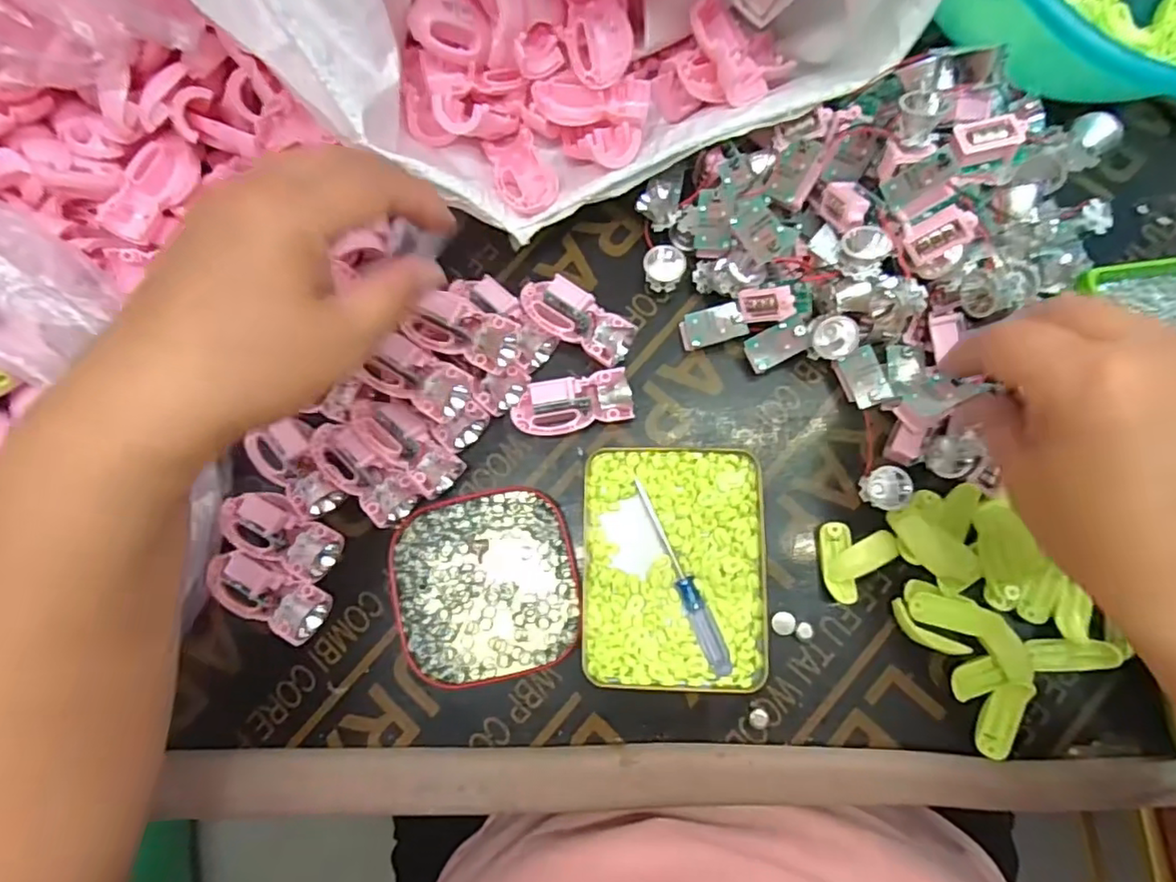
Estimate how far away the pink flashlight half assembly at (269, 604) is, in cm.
33.4
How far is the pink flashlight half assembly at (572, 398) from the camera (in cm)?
34.7
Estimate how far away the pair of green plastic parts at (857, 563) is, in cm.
32.8
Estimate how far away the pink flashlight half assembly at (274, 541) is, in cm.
34.4
